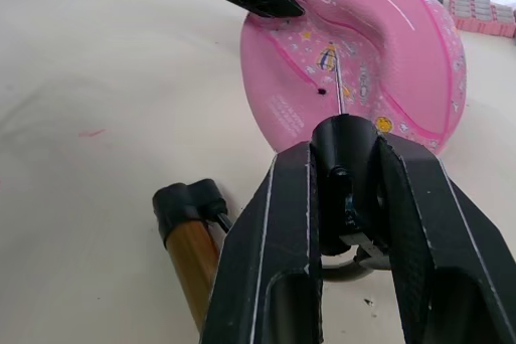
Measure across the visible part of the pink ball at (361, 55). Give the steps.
Real size ≈ 16.1 cm
Endpoints: (241, 55), (464, 55)
Size in the image = 464 - 241 = 223 px
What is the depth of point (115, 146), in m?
0.339
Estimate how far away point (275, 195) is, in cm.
7.2
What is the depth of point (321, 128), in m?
0.096
